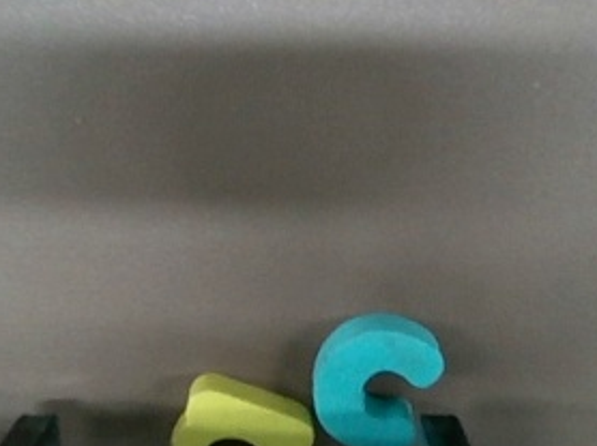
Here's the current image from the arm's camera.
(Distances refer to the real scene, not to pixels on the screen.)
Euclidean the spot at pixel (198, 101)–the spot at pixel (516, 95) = 5.7 cm
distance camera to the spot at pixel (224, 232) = 15.3 cm
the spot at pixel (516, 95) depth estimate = 14.8 cm
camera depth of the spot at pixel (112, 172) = 14.9 cm
